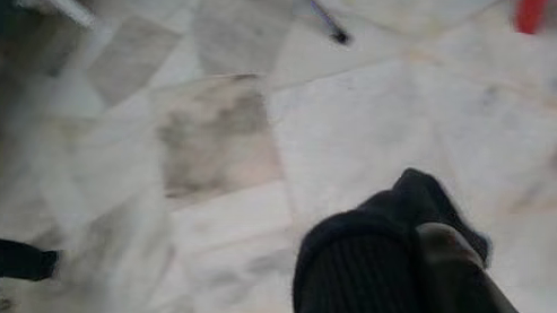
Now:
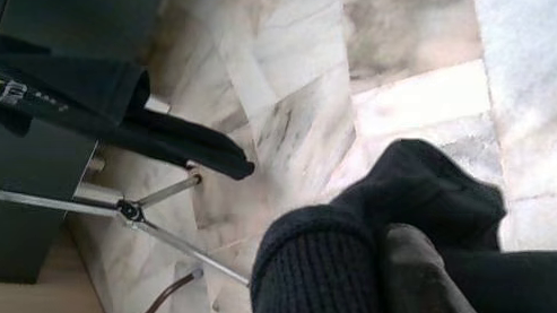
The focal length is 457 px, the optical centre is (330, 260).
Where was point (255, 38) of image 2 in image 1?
[70, 158]
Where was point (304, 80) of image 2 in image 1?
[121, 199]
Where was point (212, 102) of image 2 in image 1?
[24, 219]
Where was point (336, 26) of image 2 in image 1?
[150, 148]
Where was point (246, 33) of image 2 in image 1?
[61, 152]
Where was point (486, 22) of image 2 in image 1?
[283, 148]
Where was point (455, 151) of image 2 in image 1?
[267, 265]
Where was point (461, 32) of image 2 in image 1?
[263, 156]
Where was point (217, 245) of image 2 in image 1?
out of view
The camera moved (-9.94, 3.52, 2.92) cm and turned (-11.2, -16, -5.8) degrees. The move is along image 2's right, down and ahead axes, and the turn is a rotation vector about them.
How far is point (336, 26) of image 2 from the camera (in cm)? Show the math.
Same point in image 1: (150, 148)
Lens distortion: small
Corrected for the turn = (150, 148) rotated by (11.2, 16, 5.8) degrees = (295, 46)
Parallax in x = 295 − 336 = -41 px
Pixels from centre = 295 − 330 = -35 px
Depth = (focal length × move right − pixels from centre × move ahead) ÷ parallax = (457 × (-9.94) − (-35) × 2.92) ÷ (-41) = (-4542.58 − (-102.2)) ÷ (-41) = -4440.38 ÷ (-41) = 108.3 cm
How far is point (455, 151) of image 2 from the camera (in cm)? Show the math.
Same point in image 1: (267, 265)
Lens distortion: small
Corrected for the turn = (267, 265) rotated by (11.2, 16, 5.8) degrees = (400, 174)
Parallax in x = 400 − 455 = -55 px
Pixels from centre = 400 − 330 = 70 px
Depth = (focal length × move right − pixels from centre × move ahead) ÷ parallax = (457 × (-9.94) − 70 × 2.92) ÷ (-55) = (-4542.58 − 204.4) ÷ (-55) = -4746.98 ÷ (-55) = 86.3 cm
